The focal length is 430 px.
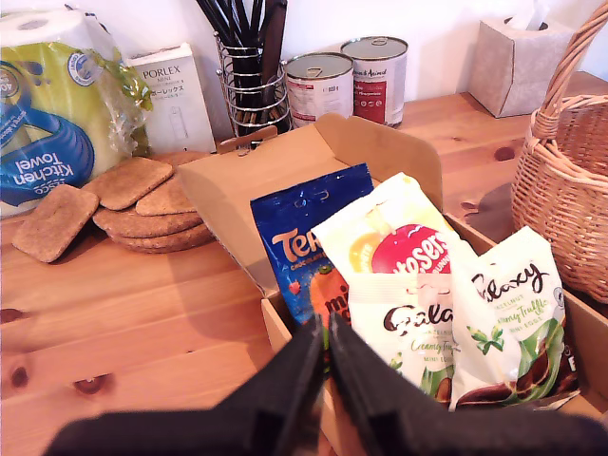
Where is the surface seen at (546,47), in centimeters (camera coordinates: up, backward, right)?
(26.7, -62.0, 34.0)

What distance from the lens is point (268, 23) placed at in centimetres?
55.4

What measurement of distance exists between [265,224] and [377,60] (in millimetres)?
391

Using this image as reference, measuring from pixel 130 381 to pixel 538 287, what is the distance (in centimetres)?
33.4

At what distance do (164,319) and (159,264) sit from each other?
0.084m

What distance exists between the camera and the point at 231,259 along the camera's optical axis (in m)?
0.476

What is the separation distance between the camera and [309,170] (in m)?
0.514

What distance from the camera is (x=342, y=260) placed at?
1.072 ft

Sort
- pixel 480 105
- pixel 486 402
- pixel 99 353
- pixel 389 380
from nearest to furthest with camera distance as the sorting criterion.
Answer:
pixel 389 380 < pixel 486 402 < pixel 99 353 < pixel 480 105

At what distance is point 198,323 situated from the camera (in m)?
0.410

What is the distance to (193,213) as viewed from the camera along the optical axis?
1.578 ft

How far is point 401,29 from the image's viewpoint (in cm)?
68.6

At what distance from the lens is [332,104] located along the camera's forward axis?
1.956ft

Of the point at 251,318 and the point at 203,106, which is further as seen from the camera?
the point at 203,106

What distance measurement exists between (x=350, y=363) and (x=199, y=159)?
0.515 m

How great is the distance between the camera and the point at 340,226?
1.097 ft

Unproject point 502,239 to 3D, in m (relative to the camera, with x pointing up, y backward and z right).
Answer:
(-0.007, -0.468, 0.208)

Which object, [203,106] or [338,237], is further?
[203,106]

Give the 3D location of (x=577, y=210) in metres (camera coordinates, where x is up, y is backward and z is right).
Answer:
(0.018, -0.348, 0.215)

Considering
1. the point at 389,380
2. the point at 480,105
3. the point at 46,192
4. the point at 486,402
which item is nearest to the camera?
the point at 389,380

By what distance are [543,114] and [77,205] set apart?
1.663 ft

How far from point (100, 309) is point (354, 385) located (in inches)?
16.27

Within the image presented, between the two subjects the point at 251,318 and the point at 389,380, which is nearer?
the point at 389,380
